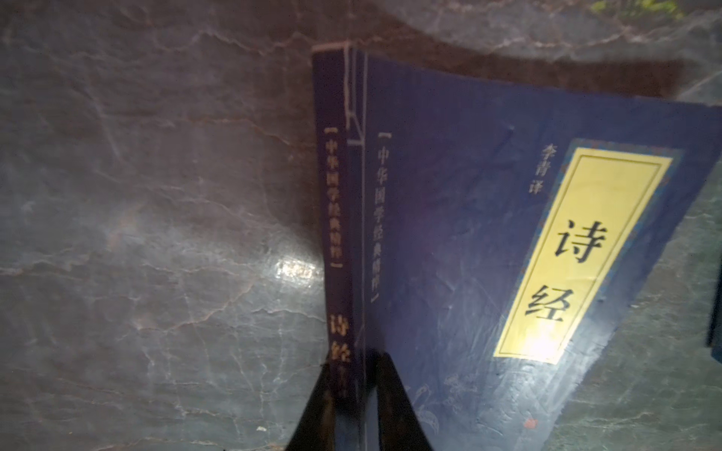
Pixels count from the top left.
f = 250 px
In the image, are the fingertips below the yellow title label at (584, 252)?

yes

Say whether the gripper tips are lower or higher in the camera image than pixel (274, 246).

lower

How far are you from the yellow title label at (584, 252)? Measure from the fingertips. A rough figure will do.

approx. 4 inches

